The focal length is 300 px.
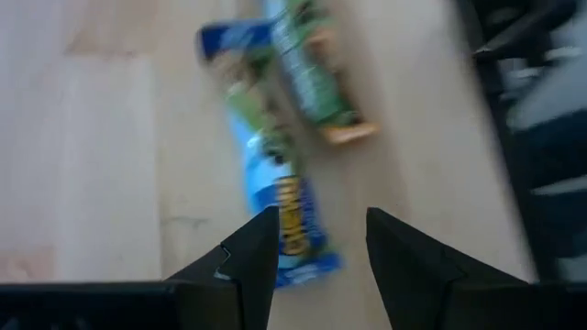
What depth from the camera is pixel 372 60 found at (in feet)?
0.608

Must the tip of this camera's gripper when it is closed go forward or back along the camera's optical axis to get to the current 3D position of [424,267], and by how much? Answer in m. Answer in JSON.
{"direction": "back", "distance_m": 0.043}

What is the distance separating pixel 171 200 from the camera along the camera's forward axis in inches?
5.78

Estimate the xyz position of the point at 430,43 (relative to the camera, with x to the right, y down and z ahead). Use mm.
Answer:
(89, -82, 196)

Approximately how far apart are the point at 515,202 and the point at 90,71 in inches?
9.91

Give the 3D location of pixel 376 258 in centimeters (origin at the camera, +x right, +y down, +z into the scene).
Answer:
(2.5, 2.9, 9.4)

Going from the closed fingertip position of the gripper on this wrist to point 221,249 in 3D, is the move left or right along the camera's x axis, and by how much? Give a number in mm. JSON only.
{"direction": "left", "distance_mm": 28}

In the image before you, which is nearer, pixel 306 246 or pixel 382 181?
pixel 306 246

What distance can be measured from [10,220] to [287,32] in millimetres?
159

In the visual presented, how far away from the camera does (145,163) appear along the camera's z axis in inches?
5.87

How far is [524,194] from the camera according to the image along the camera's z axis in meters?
0.177

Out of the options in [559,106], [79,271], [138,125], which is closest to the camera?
[79,271]

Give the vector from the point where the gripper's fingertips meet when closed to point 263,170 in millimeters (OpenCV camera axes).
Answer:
(-25, -18, 26)

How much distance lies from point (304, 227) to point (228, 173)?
5.0cm

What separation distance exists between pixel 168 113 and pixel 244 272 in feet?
0.404

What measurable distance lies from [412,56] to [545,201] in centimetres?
12.0

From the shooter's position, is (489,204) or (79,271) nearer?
(79,271)

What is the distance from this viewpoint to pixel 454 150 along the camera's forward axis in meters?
0.178

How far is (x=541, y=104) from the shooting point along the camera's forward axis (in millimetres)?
182

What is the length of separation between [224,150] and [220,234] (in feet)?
0.141

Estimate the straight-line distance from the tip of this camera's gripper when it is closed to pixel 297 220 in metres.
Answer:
0.025

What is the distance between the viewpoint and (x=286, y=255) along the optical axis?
130 mm

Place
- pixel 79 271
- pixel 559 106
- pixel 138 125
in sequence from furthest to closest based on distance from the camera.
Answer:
pixel 559 106, pixel 138 125, pixel 79 271

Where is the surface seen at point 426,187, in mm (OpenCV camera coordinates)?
(75, 11, 170)

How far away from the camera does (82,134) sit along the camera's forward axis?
0.148m

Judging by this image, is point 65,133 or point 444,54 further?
point 444,54

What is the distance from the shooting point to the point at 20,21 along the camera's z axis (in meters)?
0.157
